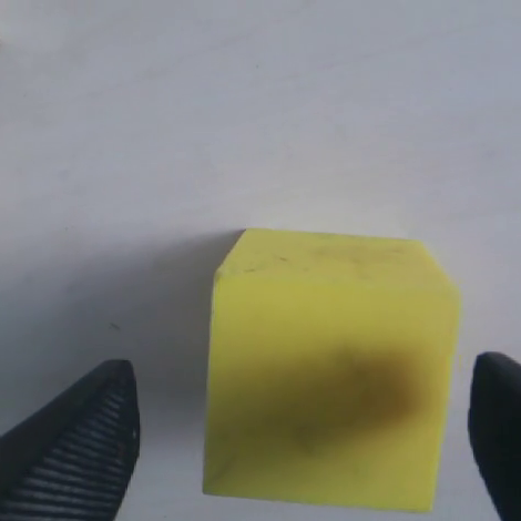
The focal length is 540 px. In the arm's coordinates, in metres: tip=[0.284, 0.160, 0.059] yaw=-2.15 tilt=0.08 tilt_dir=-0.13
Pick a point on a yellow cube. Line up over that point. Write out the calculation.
Yellow cube: at (335, 326)
Spot straight below the gripper: (304, 365)
Gap right in the picture ≈ 0.006 m
Gap up in the picture ≈ 0.010 m
Picture right, in the arm's axes = (cos(yaw), sin(yaw)) = (cos(-2.15), sin(-2.15)) = (-0.547, -0.837)
Picture up, in the arm's axes = (-sin(yaw), cos(yaw)) = (0.837, -0.547)
Move = gap right × picture right + gap up × picture up = 0.006 × (-0.547, -0.837) + 0.010 × (0.837, -0.547) = (0.005, -0.010) m
Target = tip + move = (0.284, 0.160) + (0.005, -0.010) = (0.289, 0.150) m
Length of the move = √(0.005² + (-0.010)²) = 0.011 m
Already lined up (within 0.02 m)? 0.011 < 0.02, so yes
